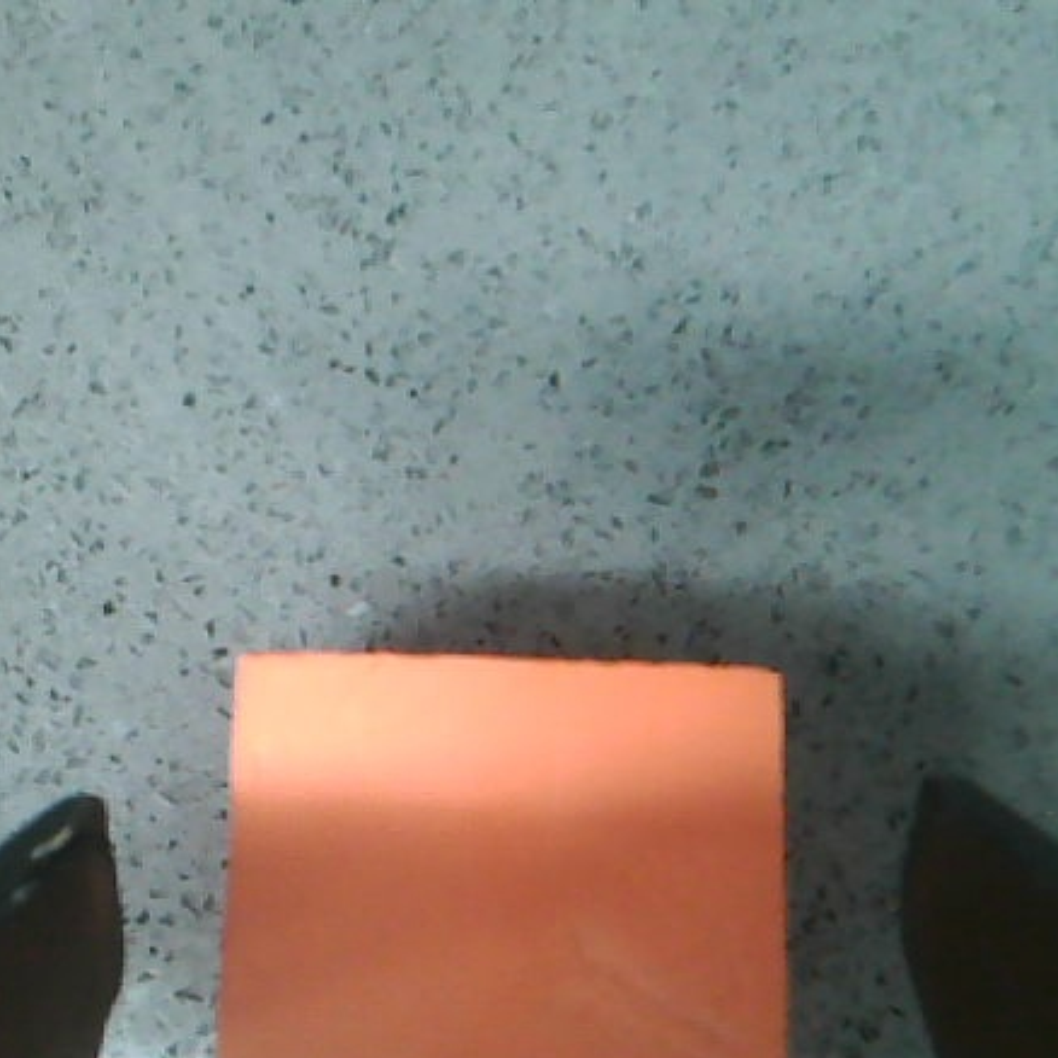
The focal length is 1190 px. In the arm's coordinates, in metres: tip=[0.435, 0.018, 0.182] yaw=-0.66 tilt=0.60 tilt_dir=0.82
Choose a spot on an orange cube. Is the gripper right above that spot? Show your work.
Orange cube: at (510, 969)
Where the gripper would land: (534, 876)
Error right in the picture ≈ -0.003 m
Error up in the picture ≈ -0.010 m
Picture right, in the arm's axes = (cos(yaw), sin(yaw)) = (cos(-0.66), sin(-0.66)) = (0.790, -0.613)
Picture up, in the arm's axes = (-sin(yaw), cos(yaw)) = (0.613, 0.790)
Move = error right · picture right + error up · picture up = -0.003 · (0.790, -0.613) + (-0.010) · (0.613, 0.790) = (-0.009, -0.006) m
Target = tip + move = (0.435, 0.018) + (-0.009, -0.006) = (0.426, 0.012) m
Length of the move = √((-0.009)² + (-0.006)²) = 0.011 m
Lined up (within 0.02 m)? 0.011 < 0.02, so yes
